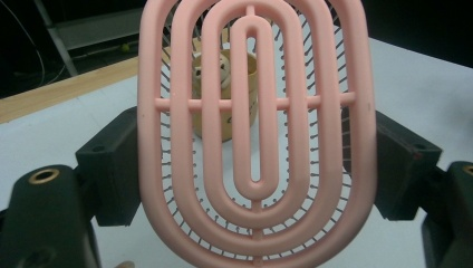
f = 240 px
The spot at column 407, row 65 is 0 mm above the tabletop.
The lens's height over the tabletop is 200 mm.
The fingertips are 129 mm off the tabletop.
